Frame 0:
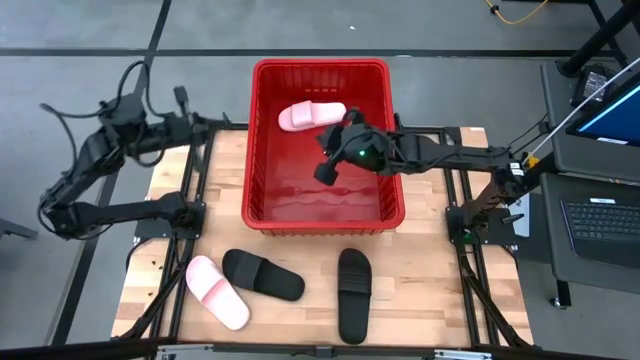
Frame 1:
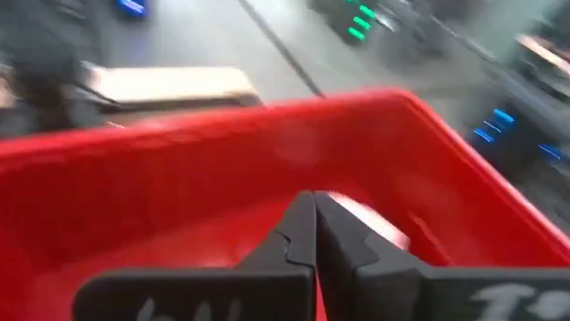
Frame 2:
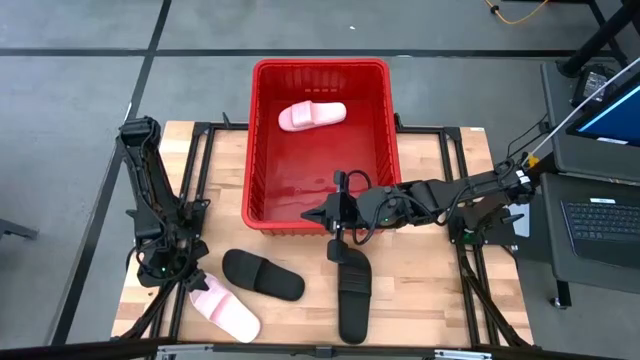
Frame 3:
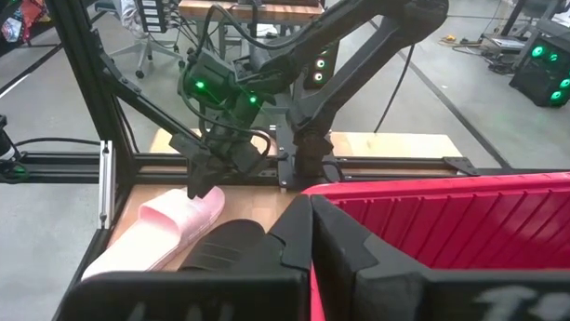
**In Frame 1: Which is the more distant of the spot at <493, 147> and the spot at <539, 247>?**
spot at <493, 147>

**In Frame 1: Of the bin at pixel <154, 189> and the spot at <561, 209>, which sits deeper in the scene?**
spot at <561, 209>

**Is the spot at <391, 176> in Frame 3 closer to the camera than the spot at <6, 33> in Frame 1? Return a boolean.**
False

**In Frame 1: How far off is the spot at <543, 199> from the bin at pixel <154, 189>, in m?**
2.93

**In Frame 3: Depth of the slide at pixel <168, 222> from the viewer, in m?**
0.49

